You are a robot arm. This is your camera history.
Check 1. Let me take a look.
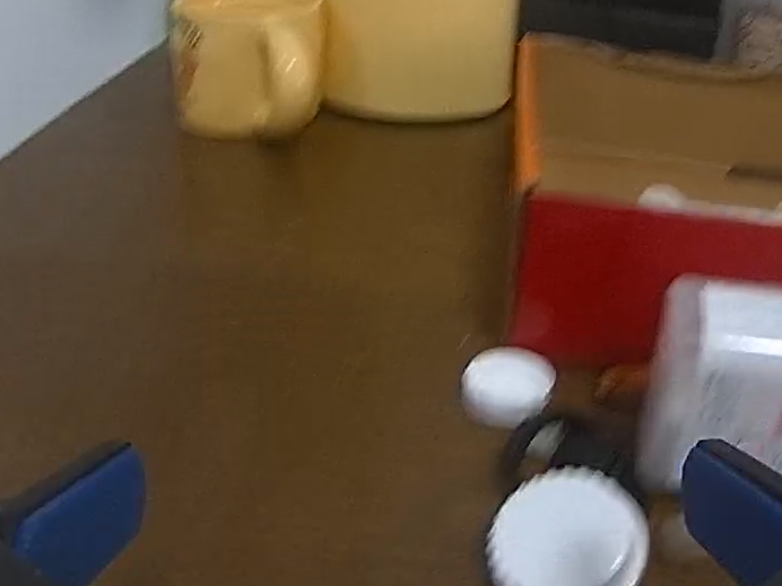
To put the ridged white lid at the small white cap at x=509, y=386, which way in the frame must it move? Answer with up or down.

Up.

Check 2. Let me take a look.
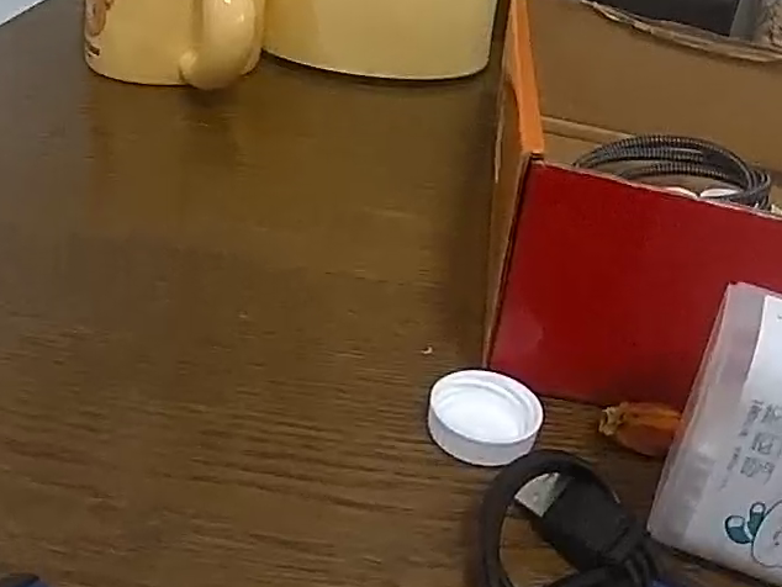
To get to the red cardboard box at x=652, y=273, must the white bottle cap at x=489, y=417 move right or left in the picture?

Right.

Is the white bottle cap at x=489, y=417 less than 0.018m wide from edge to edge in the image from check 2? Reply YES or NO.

NO.

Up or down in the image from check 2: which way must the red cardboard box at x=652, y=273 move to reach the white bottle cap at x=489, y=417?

Down.

